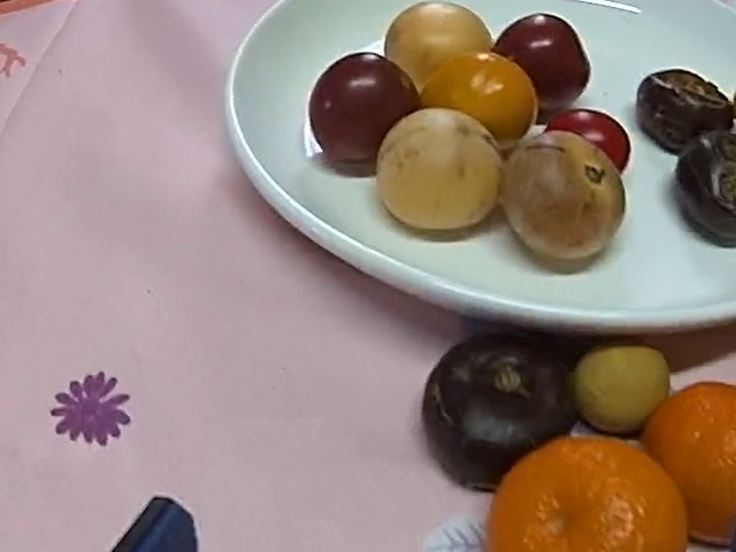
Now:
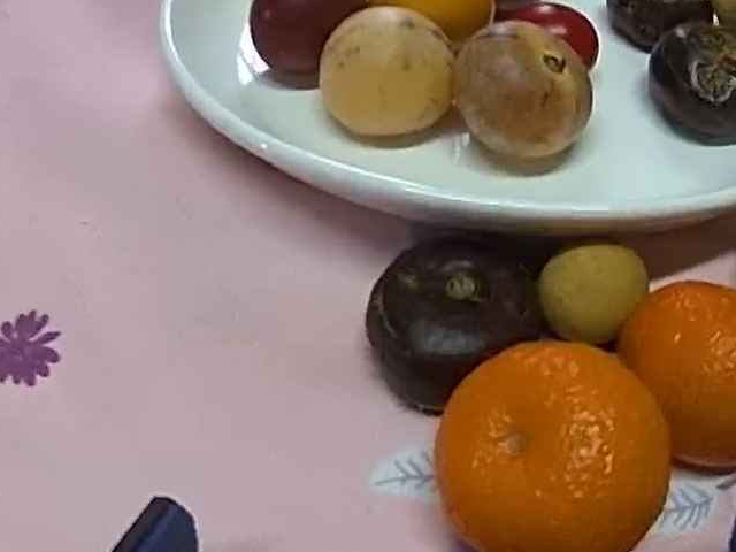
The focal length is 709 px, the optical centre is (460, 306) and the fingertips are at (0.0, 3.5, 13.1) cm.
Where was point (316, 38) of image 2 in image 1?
[374, 132]
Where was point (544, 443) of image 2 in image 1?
[585, 525]
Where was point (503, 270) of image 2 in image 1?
[545, 368]
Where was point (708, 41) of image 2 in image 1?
[730, 152]
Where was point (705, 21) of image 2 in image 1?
[727, 128]
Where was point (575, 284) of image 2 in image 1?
[608, 383]
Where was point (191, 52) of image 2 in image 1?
[254, 135]
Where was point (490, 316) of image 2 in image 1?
[534, 409]
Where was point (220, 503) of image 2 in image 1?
out of view
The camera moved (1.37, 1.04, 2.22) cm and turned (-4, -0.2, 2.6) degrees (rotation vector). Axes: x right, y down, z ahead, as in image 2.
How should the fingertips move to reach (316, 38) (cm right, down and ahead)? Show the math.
In image 1: (374, 132)
Lens distortion: too large to triangulate
Estimated depth ≈ 20.9 cm
Right of the camera ≈ -4.5 cm
Down from the camera ≈ -8.4 cm
Offset = (right, down, depth) - fingertips = (-4.5, -8.4, 20.9) - (0.0, 3.5, 13.1) = (-4.5, -11.9, 7.8) cm
Between the fingers? no
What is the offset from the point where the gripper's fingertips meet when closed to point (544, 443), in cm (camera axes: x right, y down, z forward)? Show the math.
In image 1: (585, 525)
Lens distortion: too large to triangulate
Estimated depth ≈ 12.1 cm
Right of the camera = (x - centre x) · depth / focal length = (544 - 460) · 12.1 / 709 = 1.4 cm
Down from the camera = (y - centre y) · depth / focal length = (443 - 306) · 12.1 / 709 = 2.3 cm
Offset = (right, down, depth) - fingertips = (1.4, 2.3, 12.1) - (0.0, 3.5, 13.1) = (1.4, -1.2, -1.0) cm
Between the fingers? maybe
